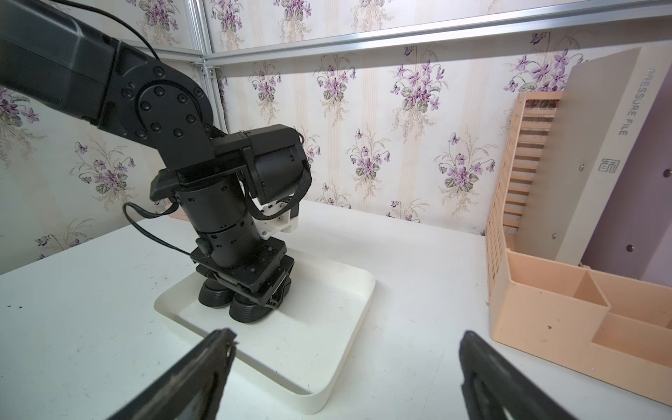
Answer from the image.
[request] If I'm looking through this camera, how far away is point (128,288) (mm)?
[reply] 403 millimetres
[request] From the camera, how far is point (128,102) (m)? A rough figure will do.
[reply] 0.17 metres
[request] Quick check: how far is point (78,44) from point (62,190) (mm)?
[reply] 593 millimetres
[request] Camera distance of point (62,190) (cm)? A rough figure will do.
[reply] 53 centimetres
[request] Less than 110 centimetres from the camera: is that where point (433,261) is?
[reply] yes
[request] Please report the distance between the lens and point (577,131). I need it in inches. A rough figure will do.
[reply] 12 inches
